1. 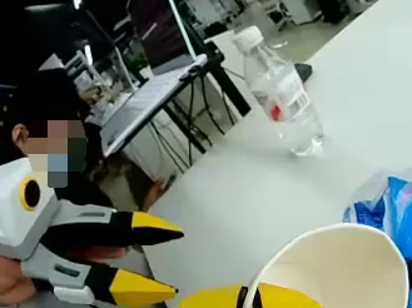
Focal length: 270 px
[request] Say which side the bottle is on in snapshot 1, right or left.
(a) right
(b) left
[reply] (a)
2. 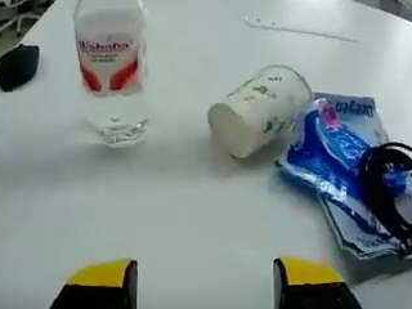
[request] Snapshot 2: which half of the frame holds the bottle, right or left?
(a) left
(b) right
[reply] (a)
